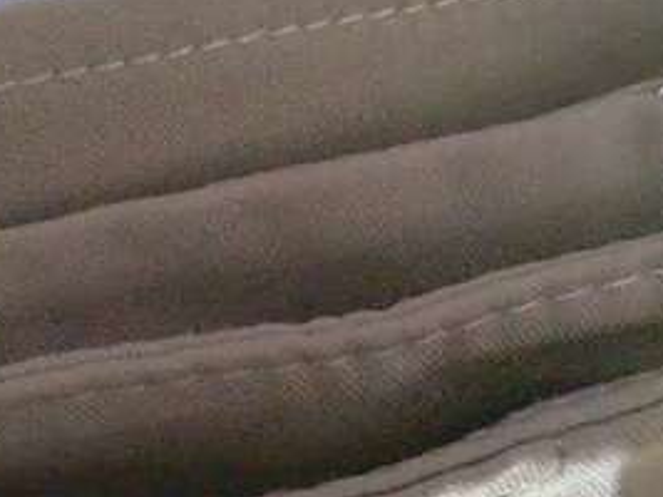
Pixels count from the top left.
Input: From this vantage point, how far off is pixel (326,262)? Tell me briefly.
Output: The z-distance from the camera to pixel (326,262) is 0.085 m.
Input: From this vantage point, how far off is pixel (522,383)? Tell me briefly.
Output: The z-distance from the camera to pixel (522,383) is 0.086 m.
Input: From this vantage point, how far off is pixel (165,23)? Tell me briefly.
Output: The z-distance from the camera to pixel (165,23) is 0.083 m.
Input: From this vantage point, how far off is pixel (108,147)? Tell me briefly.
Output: The z-distance from the camera to pixel (108,147) is 0.082 m.
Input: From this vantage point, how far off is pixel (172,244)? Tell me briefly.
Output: The z-distance from the camera to pixel (172,244) is 0.080 m.
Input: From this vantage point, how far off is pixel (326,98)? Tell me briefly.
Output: The z-distance from the camera to pixel (326,98) is 0.088 m.
